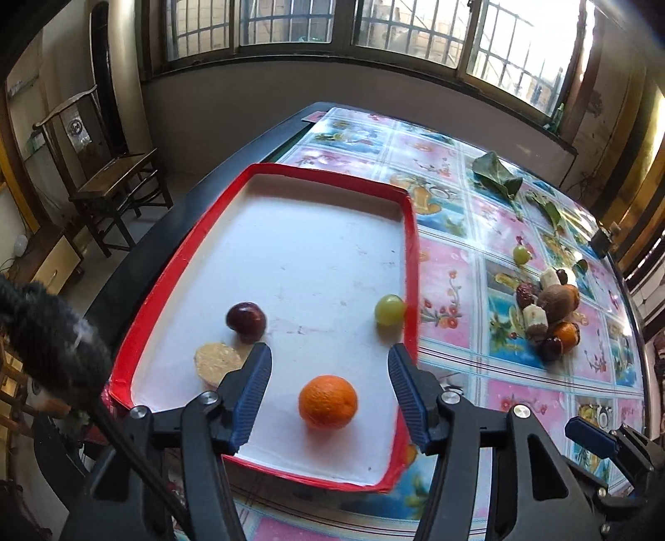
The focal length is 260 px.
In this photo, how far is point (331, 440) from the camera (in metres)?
0.147

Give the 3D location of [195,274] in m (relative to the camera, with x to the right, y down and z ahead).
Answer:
(-0.123, -0.006, 0.213)

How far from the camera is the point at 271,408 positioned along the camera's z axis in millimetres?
156

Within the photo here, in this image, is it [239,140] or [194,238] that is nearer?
[194,238]

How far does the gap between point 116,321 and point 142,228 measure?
150.7cm

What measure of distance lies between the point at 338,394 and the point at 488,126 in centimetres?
137.7

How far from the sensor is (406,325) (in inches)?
7.38

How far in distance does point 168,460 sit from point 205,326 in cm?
11.3

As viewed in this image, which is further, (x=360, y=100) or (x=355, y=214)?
(x=360, y=100)

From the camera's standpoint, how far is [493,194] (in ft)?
1.217

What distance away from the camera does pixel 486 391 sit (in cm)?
17.3

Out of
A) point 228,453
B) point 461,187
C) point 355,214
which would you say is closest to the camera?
point 228,453

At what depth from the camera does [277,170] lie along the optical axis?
29.2 cm

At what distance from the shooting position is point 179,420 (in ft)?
0.216

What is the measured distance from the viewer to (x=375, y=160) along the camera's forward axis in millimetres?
378

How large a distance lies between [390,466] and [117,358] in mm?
203

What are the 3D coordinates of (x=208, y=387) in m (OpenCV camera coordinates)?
(-0.087, 0.076, 0.158)

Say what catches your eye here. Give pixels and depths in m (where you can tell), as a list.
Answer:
- orange (328, 401): 0.131 m
- green grape (390, 310): 0.190 m
- dark red plum (246, 321): 0.172 m
- red-rimmed white tray (412, 233): 0.238 m
- wooden chair (107, 183)
